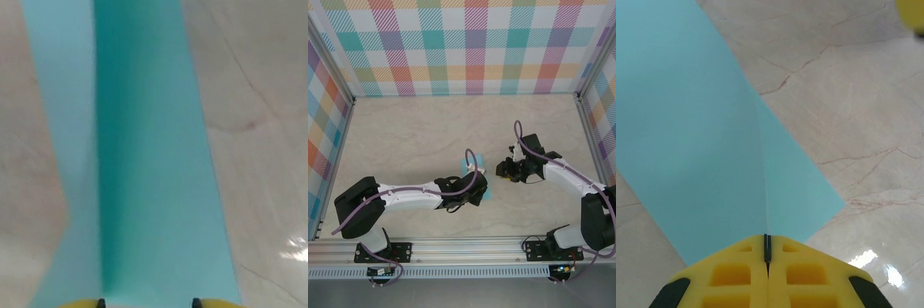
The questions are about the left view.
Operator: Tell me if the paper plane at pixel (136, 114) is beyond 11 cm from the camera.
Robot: Yes.
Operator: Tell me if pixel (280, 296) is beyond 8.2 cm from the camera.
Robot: Yes.
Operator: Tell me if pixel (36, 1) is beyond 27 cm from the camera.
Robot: No.
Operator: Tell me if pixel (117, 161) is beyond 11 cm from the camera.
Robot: Yes.
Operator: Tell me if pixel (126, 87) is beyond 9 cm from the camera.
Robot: Yes.
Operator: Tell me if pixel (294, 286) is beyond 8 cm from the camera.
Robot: Yes.
